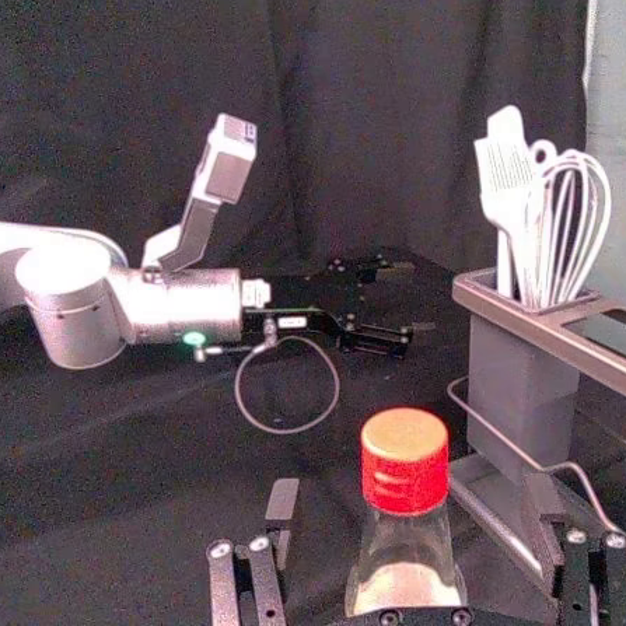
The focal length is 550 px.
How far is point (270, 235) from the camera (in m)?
0.88
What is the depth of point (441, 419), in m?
0.48
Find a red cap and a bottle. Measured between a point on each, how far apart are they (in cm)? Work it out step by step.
Red cap: pixel (405, 440), depth ~ 18.1 cm
Bottle: pixel (405, 569), depth ~ 18.3 cm
Offset in the image plane ~ 4.4 cm
Depth offset = 18.3 - 18.1 = 0.2 cm
Straight-line distance = sqrt(offset in the image plane**2 + depth offset**2) = sqrt(4.4**2 + 0.2**2) = 4.4 cm
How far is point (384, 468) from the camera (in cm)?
17.5
